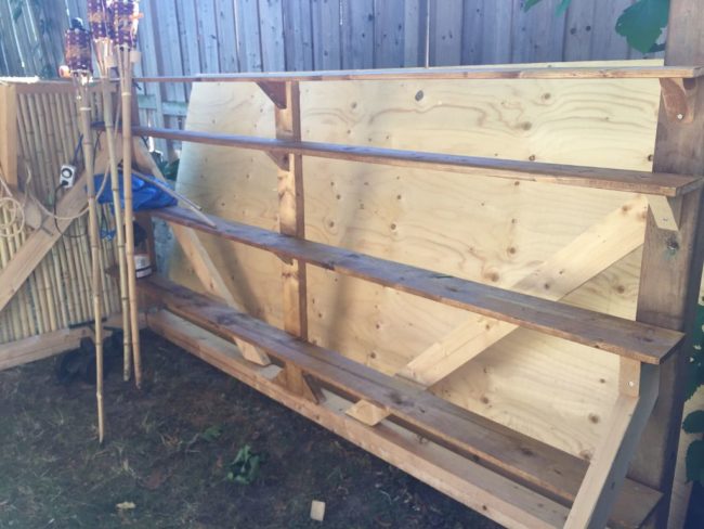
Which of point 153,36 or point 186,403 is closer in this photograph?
point 186,403

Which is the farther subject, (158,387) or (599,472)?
(158,387)

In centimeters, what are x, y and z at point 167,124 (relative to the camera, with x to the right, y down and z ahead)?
(-137, -104, 469)

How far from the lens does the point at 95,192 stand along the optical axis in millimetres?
3250

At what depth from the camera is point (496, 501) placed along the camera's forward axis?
6.95 feet

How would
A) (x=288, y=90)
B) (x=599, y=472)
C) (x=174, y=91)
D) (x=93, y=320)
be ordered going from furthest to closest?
(x=174, y=91) → (x=93, y=320) → (x=288, y=90) → (x=599, y=472)

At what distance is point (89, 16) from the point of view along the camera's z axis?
2688 millimetres

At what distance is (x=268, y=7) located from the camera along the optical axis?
12.0ft

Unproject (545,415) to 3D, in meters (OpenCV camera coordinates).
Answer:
(0.69, 0.54, 2.25)

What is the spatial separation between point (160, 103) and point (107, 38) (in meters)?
1.97

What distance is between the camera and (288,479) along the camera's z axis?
2545 mm

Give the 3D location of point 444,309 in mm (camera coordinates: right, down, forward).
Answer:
(372, 181, 2531)

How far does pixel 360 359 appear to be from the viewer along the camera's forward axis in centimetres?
289

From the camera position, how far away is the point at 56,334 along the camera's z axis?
11.9 feet

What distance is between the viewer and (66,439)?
9.34 ft

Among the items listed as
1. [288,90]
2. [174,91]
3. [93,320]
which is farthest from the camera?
[174,91]

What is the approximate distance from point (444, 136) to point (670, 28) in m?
1.00

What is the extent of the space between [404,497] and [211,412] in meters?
1.08

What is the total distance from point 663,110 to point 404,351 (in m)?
1.46

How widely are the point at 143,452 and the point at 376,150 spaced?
5.43 ft

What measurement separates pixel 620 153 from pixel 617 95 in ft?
0.60

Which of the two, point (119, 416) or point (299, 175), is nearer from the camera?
point (299, 175)

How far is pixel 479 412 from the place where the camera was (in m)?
2.46
